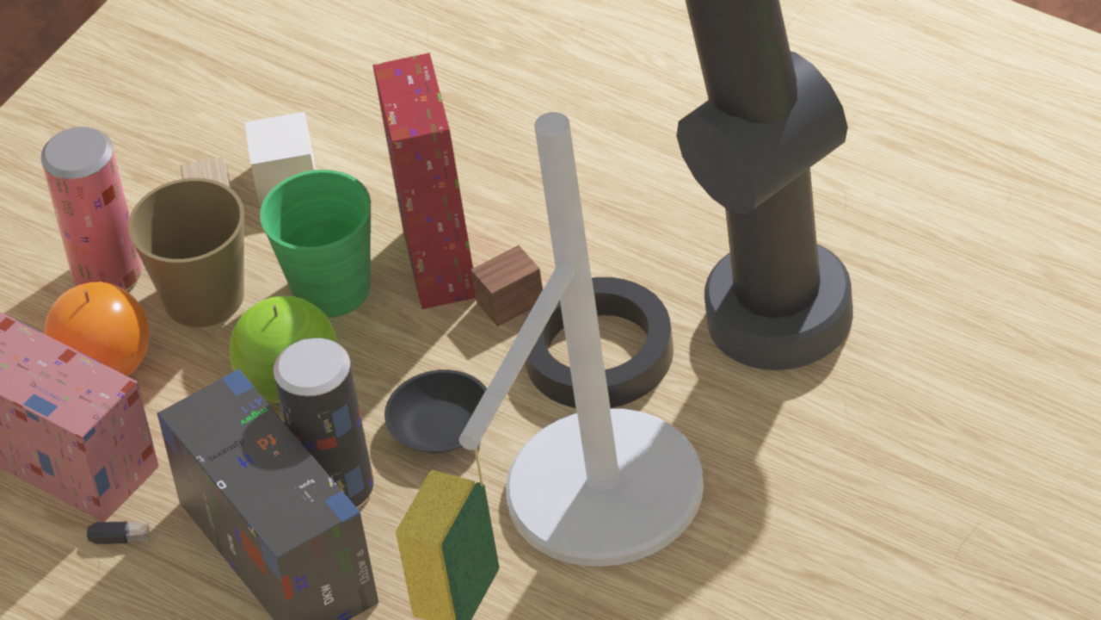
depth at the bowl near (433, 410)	323 cm
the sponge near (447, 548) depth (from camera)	290 cm
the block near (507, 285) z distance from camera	327 cm
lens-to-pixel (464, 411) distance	323 cm
